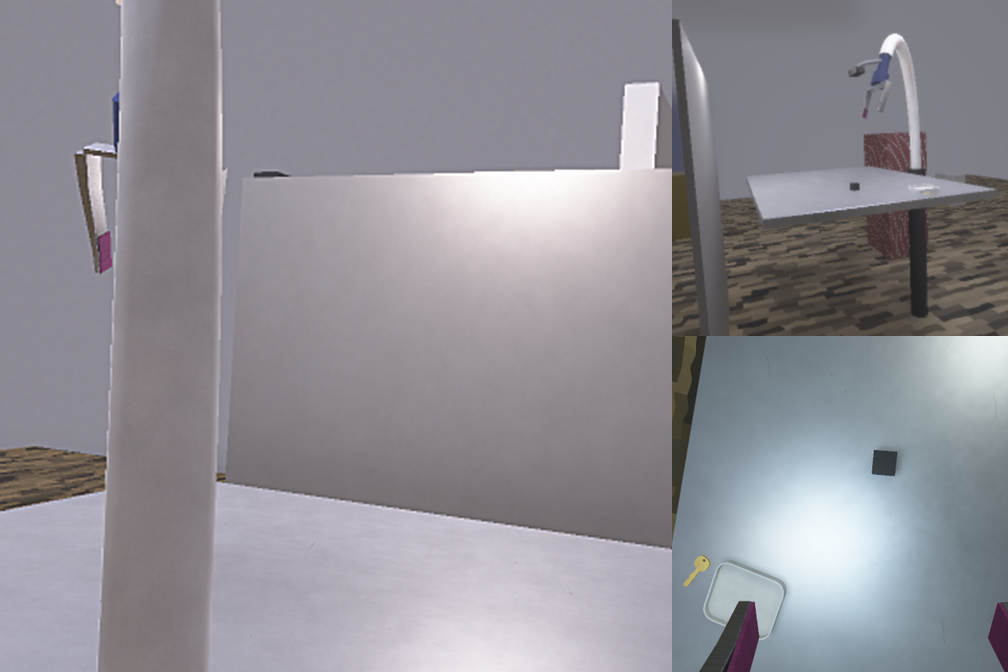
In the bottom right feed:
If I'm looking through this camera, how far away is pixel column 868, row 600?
42.4 centimetres
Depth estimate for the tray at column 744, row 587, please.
44.1 centimetres
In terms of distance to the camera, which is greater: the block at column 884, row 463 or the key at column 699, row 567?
the key
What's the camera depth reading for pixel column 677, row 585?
45.6 centimetres
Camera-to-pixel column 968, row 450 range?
40.1 centimetres
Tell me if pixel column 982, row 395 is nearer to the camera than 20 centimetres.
no
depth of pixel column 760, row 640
44.5 centimetres
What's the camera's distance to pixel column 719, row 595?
44.6 centimetres
